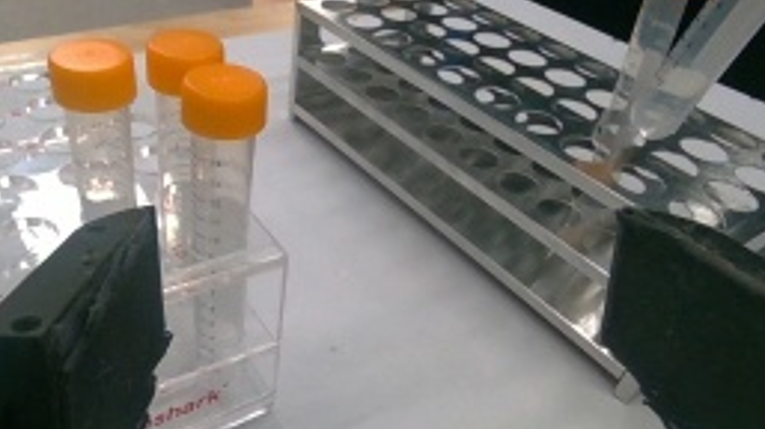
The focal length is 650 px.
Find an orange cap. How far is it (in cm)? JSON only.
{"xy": [87, 64], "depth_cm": 15.5}
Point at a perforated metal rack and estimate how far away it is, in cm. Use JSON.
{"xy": [450, 96], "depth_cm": 27.5}
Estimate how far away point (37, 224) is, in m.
0.19
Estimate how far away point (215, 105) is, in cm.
15.0
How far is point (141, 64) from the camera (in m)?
0.43
